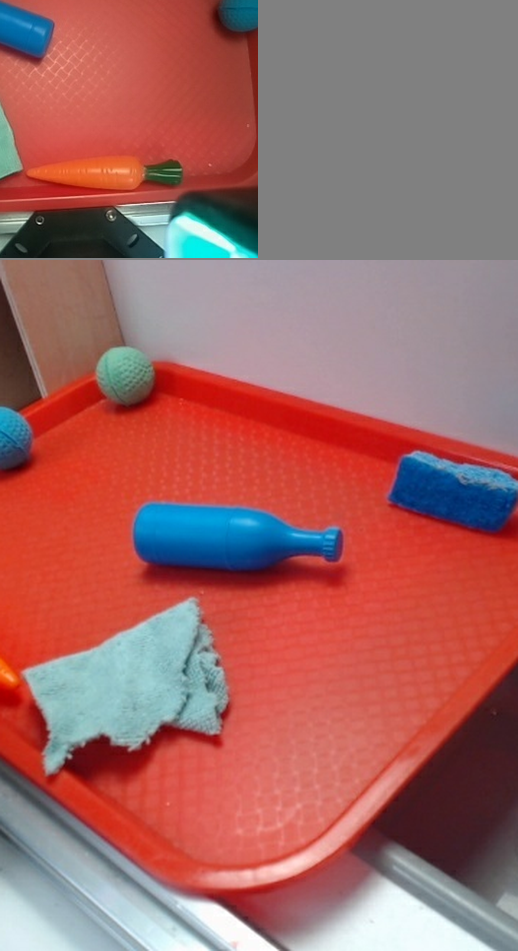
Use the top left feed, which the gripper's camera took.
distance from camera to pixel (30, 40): 10in
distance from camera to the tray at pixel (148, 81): 12in
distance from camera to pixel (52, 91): 11in
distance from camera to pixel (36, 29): 10in
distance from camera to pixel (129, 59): 12in
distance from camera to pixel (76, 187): 11in
